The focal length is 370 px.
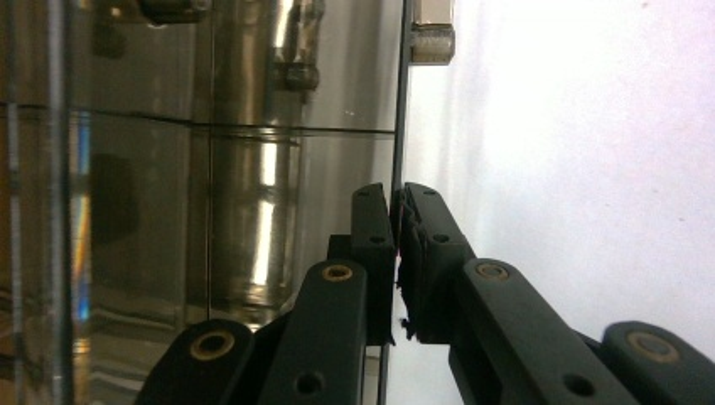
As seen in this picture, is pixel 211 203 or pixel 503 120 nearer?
pixel 503 120

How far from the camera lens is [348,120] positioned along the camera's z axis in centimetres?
15.2

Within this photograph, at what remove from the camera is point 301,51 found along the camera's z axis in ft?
0.487

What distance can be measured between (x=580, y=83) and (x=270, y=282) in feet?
0.483

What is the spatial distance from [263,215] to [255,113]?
0.142 feet

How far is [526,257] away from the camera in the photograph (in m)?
0.143

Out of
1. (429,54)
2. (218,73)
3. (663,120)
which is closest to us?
(429,54)

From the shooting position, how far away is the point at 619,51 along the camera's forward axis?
0.129m

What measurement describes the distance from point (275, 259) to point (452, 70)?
10.8 cm

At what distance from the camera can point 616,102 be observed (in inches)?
5.15

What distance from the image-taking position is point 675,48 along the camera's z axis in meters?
0.125

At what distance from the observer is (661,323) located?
0.136 metres

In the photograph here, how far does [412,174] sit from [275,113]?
6.2 centimetres

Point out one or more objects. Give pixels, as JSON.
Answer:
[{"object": "drawer box", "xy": [392, 127]}]

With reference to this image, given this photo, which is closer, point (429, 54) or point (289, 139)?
point (429, 54)

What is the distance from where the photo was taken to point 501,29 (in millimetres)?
137

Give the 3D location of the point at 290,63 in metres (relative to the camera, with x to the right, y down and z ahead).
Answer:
(-0.027, -0.057, 0.148)

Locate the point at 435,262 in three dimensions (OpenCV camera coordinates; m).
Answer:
(0.016, 0.012, 0.074)
